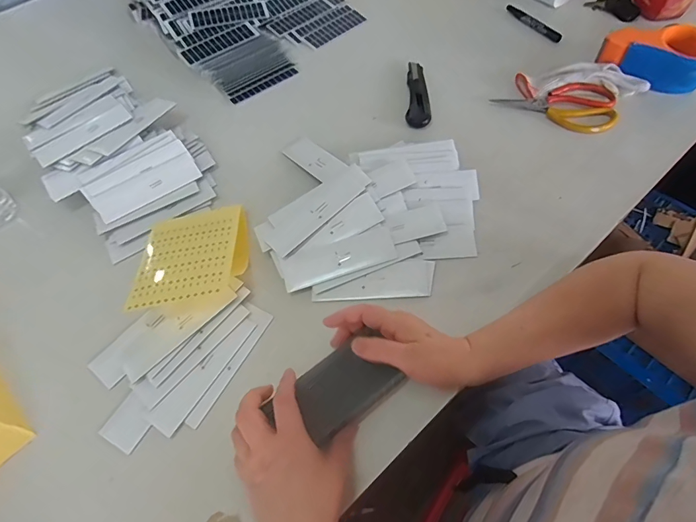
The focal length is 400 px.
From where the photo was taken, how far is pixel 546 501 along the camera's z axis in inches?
11.65

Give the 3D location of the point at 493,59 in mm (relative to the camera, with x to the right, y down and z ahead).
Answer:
(251, -346, 660)

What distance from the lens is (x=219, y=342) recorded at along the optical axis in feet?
1.527

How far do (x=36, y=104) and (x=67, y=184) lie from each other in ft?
0.954

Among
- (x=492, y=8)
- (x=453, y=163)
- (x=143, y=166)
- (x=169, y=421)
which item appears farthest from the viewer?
(x=492, y=8)

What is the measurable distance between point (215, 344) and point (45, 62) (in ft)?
2.412

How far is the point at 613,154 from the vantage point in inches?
20.99

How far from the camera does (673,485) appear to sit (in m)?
0.218

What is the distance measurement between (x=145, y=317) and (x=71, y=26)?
734 millimetres

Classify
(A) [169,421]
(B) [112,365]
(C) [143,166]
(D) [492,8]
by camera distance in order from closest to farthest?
(A) [169,421], (B) [112,365], (C) [143,166], (D) [492,8]

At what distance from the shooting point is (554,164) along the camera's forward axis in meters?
0.525

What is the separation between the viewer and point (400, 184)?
52.2 cm

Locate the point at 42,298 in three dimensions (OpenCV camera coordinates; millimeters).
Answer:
(-398, 50, 577)

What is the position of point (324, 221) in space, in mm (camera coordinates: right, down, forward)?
(-27, -48, 500)

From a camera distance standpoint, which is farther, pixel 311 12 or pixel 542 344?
pixel 311 12

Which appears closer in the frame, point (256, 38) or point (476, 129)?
point (476, 129)

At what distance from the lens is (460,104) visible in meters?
0.608

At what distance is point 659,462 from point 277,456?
27.5cm

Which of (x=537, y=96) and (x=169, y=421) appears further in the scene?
(x=537, y=96)

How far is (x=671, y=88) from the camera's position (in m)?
0.569

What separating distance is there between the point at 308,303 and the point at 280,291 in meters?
0.038

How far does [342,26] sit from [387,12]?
0.290 ft

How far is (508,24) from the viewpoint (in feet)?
2.278
